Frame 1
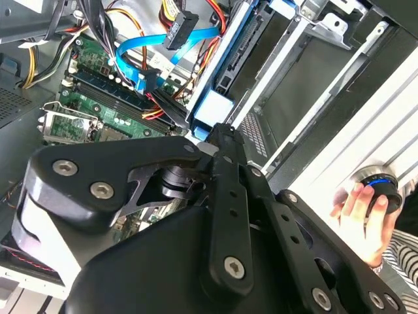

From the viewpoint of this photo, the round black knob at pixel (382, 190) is 38.7 cm away.
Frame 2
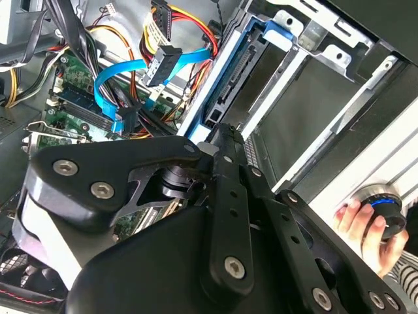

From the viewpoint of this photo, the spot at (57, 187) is 6.5 cm away.
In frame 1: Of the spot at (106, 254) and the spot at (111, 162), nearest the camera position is the spot at (106, 254).
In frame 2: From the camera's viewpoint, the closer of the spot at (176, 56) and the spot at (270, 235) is the spot at (270, 235).
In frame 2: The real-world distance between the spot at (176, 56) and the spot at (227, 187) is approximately 7.9 cm.
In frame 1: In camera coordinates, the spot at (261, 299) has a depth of 6.6 cm.
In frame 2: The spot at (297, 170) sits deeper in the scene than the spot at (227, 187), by 8.7 cm.
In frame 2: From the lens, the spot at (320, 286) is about 7.0 cm away.
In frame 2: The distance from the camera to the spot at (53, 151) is 7.4 cm.
